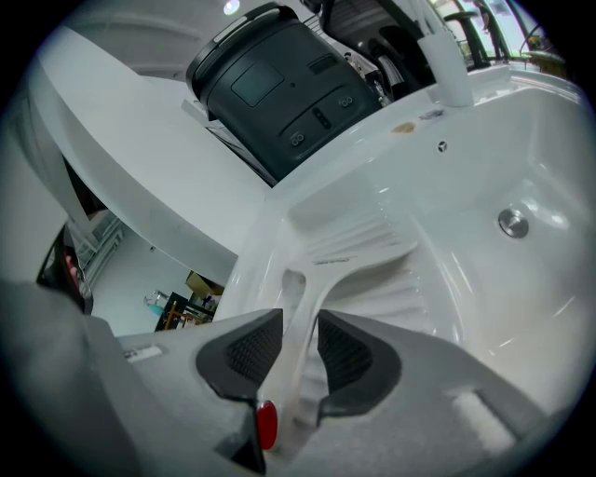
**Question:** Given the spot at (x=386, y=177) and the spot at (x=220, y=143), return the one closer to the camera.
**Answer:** The spot at (x=386, y=177).

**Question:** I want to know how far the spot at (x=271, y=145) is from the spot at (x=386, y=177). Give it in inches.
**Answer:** Around 18.0 in.

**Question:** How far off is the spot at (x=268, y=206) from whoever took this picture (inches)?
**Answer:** Around 12.1 in.

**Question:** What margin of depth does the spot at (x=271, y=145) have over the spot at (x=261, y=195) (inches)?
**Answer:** Around 4.9 in.

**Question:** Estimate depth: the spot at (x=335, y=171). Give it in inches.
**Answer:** Around 8.5 in.

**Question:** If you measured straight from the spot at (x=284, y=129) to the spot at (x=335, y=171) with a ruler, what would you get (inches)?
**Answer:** Around 14.3 in.

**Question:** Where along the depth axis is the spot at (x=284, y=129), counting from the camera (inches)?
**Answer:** Around 16.7 in.

